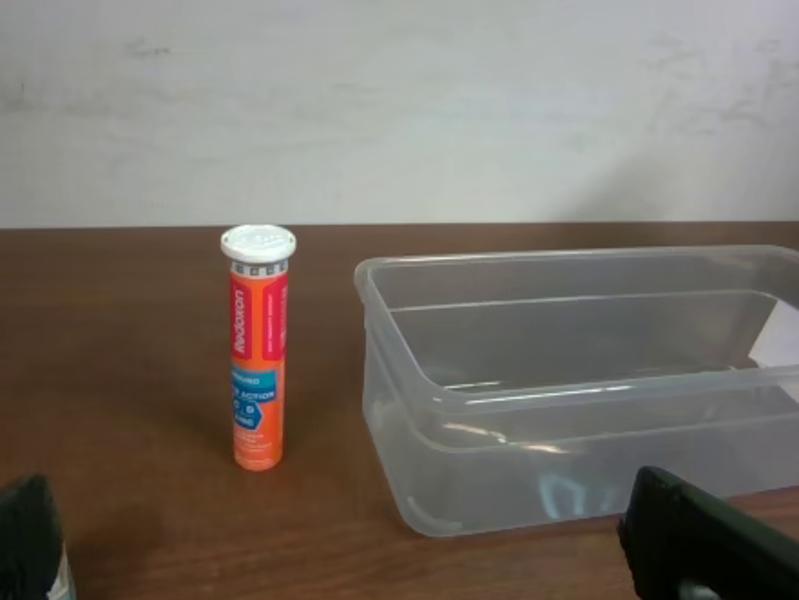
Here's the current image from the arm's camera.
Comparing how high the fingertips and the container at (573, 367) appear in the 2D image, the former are lower.
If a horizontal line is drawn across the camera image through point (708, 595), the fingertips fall above it.
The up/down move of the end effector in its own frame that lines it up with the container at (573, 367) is 15.6 cm down.
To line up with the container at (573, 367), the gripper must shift right.
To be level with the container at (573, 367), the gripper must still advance 28.1 cm.
